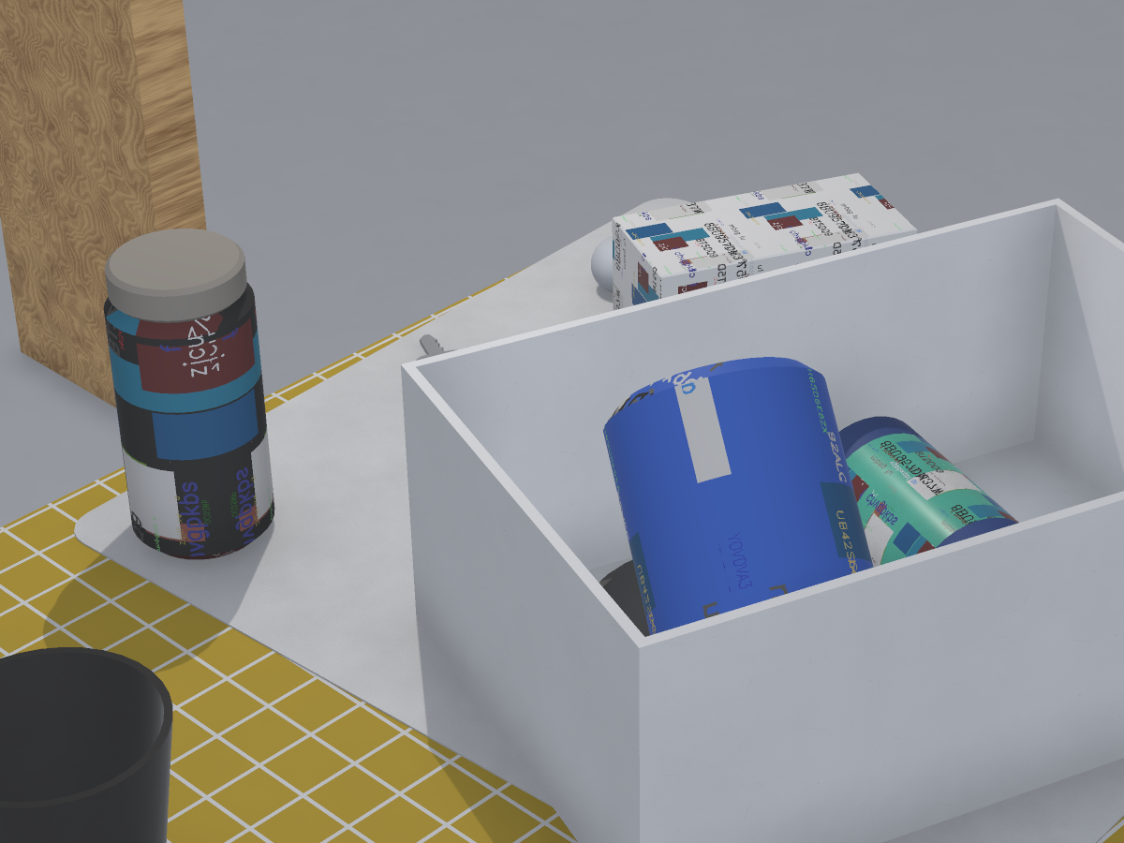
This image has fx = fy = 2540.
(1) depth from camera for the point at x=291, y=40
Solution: 365.6 centimeters
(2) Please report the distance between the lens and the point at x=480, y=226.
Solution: 315.4 centimeters
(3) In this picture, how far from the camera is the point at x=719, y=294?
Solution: 101.1 centimeters
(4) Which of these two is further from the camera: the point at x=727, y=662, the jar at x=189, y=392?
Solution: the jar at x=189, y=392
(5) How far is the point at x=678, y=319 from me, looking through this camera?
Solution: 100.8 centimeters
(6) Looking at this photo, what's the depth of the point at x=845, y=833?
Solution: 89.7 centimeters
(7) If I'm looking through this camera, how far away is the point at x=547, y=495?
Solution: 102.2 centimeters
